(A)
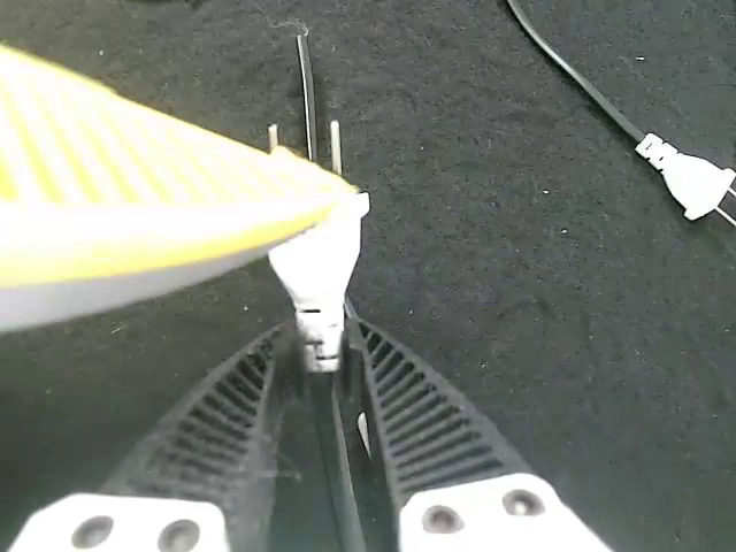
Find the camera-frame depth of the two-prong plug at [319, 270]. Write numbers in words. Eleven centimetres.
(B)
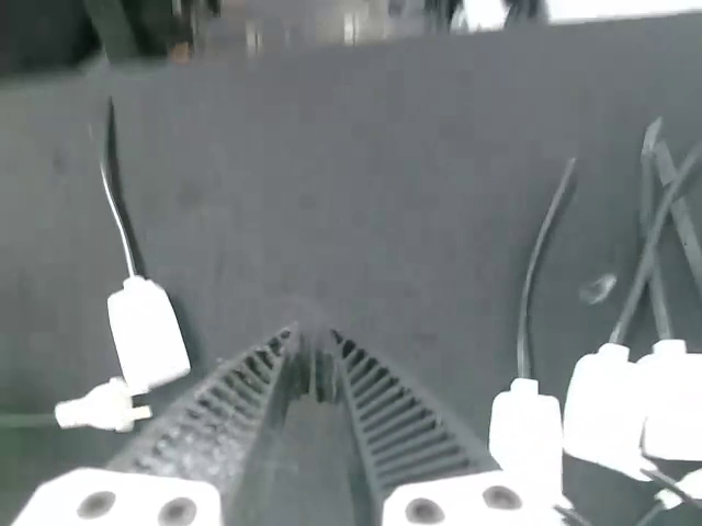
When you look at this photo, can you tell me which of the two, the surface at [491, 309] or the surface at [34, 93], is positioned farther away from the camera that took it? The surface at [34, 93].
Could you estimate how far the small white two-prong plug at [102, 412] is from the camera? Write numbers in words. Twenty-eight centimetres.
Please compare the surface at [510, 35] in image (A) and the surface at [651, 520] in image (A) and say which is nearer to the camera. The surface at [651, 520] in image (A).
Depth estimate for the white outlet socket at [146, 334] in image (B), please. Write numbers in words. Twenty-eight centimetres.
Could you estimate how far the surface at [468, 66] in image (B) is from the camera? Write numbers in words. Thirty-one centimetres.
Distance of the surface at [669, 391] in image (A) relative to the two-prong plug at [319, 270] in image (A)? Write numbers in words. Sixteen centimetres.
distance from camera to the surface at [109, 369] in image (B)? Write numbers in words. Twenty-eight centimetres.
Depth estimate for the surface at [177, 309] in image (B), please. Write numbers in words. Twenty-nine centimetres.
